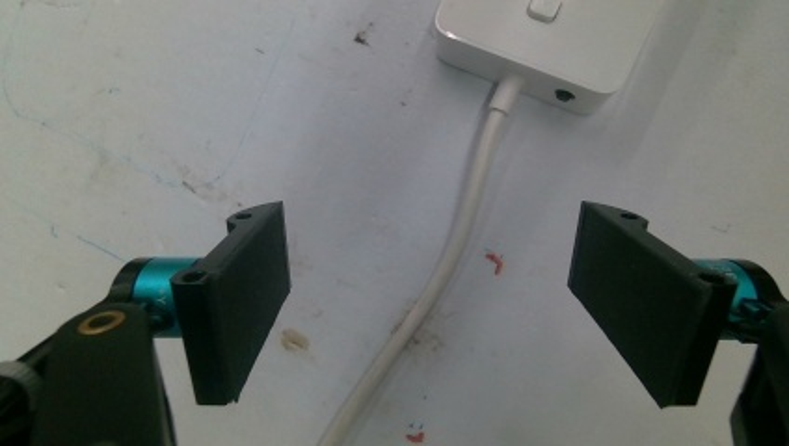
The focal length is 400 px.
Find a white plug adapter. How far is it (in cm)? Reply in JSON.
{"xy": [562, 41], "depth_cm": 17.0}
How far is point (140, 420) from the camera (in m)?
0.05
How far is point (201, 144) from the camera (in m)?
0.23
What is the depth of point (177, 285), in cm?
6.9
